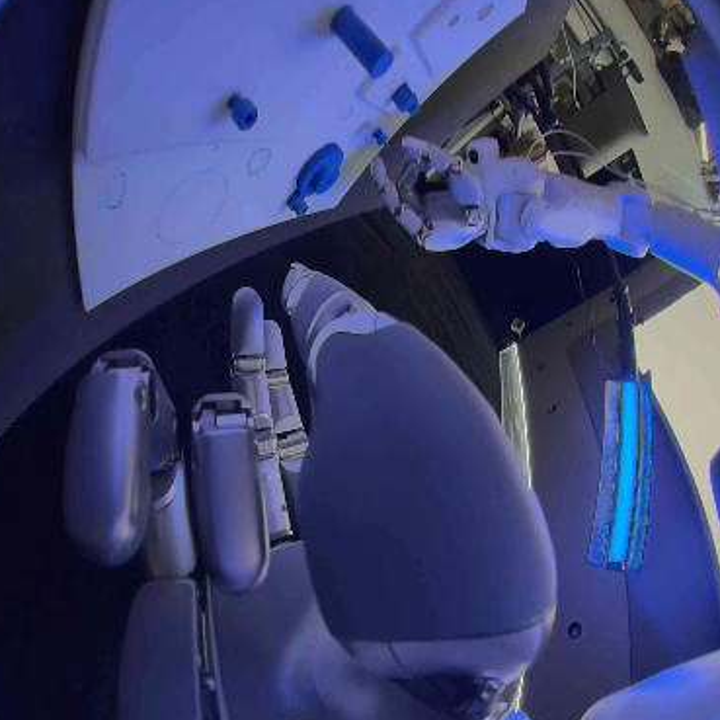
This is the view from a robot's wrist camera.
I need the actual distance from the spot at pixel x=438, y=106 to the spot at pixel x=523, y=346, not the on-screen one. Report lengths in cm. Roughly is fine. Tell me briefly.

~317 centimeters

Work out how much farther the spot at pixel x=438, y=106 lies from the camera than the spot at pixel x=200, y=174 does. Report lengths in cm. Roughly is fine. Tell me briefly.

Approximately 21 centimeters.

What's farther from the viewpoint: the spot at pixel x=170, y=180 or the spot at pixel x=523, y=346? Tell me briefly.

I'd go with the spot at pixel x=523, y=346.

How far is the spot at pixel x=200, y=174 to the spot at pixel x=521, y=344? Report lengths in cm. Roughly is fine. Tell me briefly.

My estimate is 352 centimeters.

how far away is the spot at pixel x=523, y=377 from the camera in this shot
Report lengths in cm. Roughly is fine. Tell me briefly.

The camera is 267 centimeters from the spot at pixel x=523, y=377.

Compute the depth of the spot at pixel x=521, y=344 in camera coordinates. Report lengths in cm. Roughly is fine. Tell me briefly.

The depth is 295 centimeters.

